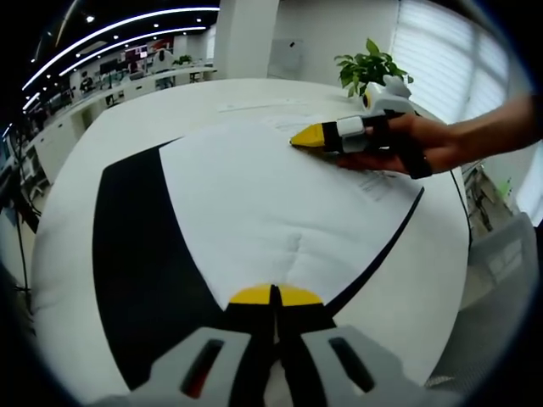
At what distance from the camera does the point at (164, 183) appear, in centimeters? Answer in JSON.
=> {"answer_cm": 18.5}
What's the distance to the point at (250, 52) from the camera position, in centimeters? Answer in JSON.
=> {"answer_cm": 198.3}
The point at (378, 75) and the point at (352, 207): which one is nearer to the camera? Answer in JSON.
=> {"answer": "point at (352, 207)"}
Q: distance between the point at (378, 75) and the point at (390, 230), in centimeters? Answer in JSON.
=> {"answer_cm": 79.9}
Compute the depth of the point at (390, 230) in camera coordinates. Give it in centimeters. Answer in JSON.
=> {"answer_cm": 16.5}
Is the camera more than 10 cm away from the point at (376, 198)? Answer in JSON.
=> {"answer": true}
